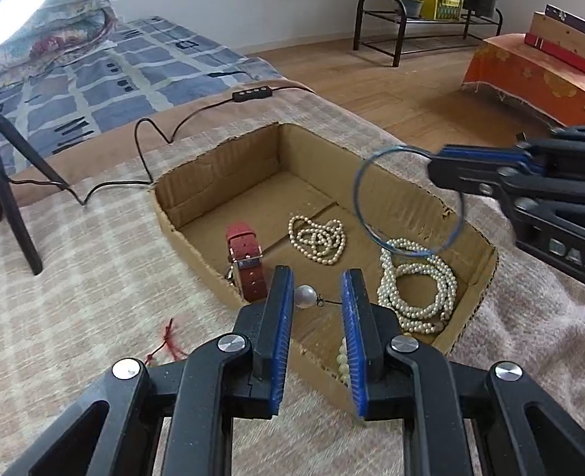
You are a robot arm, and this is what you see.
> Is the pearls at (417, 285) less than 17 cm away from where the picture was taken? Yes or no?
no
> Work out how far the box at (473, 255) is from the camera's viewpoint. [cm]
Approximately 25.7 cm.
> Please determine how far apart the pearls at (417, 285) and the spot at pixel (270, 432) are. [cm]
Close to 16.7 cm.
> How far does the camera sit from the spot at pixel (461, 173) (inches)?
It's about 5.7 in away.
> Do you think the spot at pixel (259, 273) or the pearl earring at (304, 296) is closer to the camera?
Looks like the pearl earring at (304, 296).
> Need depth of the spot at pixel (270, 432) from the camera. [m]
Roughly 0.203 m.
